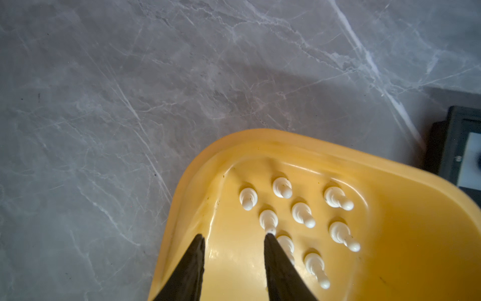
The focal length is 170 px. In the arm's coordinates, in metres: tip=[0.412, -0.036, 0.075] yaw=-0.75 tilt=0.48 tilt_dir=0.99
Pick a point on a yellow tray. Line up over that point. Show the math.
Yellow tray: at (338, 152)
Going straight down, the gripper lands at: (238, 209)
Gap right in the image ~ 0.052 m
Gap up in the image ~ 0.048 m
Image right, in the arm's axes = (cos(yaw), sin(yaw)) = (cos(-0.75), sin(-0.75)) = (0.732, -0.682)
Image up, in the arm's axes = (-sin(yaw), cos(yaw)) = (0.682, 0.732)
Move = gap right * image right + gap up * image up = 0.052 * (0.732, -0.682) + 0.048 * (0.682, 0.732) = (0.071, 0.000) m
Target = tip + move = (0.412, -0.036) + (0.071, 0.000) = (0.483, -0.036) m
Distance to move = sqrt(0.071**2 + 0.000**2) = 0.071 m
Lined up already (within 0.02 m)? 0.071 >= 0.02, so no
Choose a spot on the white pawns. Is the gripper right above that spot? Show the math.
White pawns: at (269, 220)
Going straight down, the gripper lands at: (238, 209)
Gap right in the image ~ 0.026 m
Gap up in the image ~ -0.006 m
Image right, in the arm's axes = (cos(yaw), sin(yaw)) = (cos(-0.75), sin(-0.75)) = (0.732, -0.682)
Image up, in the arm's axes = (-sin(yaw), cos(yaw)) = (0.682, 0.732)
Move = gap right * image right + gap up * image up = 0.026 * (0.732, -0.682) + (-0.006) * (0.682, 0.732) = (0.015, -0.022) m
Target = tip + move = (0.412, -0.036) + (0.015, -0.022) = (0.427, -0.058) m
Distance to move = sqrt(0.015**2 + (-0.022)**2) = 0.027 m
Lined up (within 0.02 m)? 0.027 >= 0.02, so no
